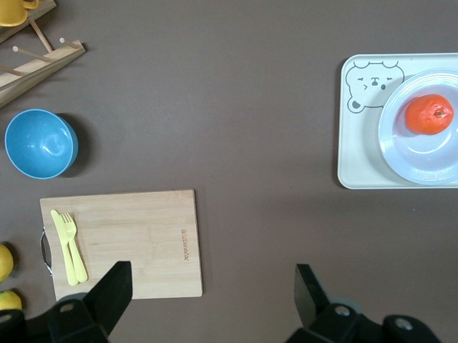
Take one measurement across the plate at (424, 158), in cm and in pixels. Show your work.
Real span ≈ 21.8 cm
Opposite edges: (418, 73), (418, 183)
Span in pixels = 183 − 73 = 110 px
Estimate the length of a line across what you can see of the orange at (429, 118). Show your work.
Real span ≈ 7.3 cm
Opposite edges: (429, 94), (429, 134)
Span in pixels = 134 − 94 = 40 px
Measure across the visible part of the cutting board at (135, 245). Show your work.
Real span ≈ 32.4 cm
Opposite edges: (50, 251), (197, 242)
Span in pixels = √((197 − 50)² + (251 − 242)²) = 147 px
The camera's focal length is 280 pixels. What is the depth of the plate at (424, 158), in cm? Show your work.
Depth = focal length × real span ÷ span in pixels = 280 × 21.8 ÷ 110 = 55.5 cm
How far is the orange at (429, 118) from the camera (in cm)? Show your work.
Depth = focal length × real span ÷ span in pixels = 280 × 7.3 ÷ 40 = 51.1 cm
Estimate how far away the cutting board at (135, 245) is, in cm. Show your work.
Depth = focal length × real span ÷ span in pixels = 280 × 32.4 ÷ 147 = 61.7 cm
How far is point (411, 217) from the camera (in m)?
0.582
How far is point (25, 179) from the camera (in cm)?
59.2
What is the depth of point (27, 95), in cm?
57.1
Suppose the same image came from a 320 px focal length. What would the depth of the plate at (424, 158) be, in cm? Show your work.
Depth = focal length × real span ÷ span in pixels = 320 × 21.8 ÷ 110 = 63.4 cm
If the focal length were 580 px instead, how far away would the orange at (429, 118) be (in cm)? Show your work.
Depth = focal length × real span ÷ span in pixels = 580 × 7.3 ÷ 40 = 105.8 cm
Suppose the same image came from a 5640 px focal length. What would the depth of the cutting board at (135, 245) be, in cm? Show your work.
Depth = focal length × real span ÷ span in pixels = 5640 × 32.4 ÷ 147 = 1243.1 cm
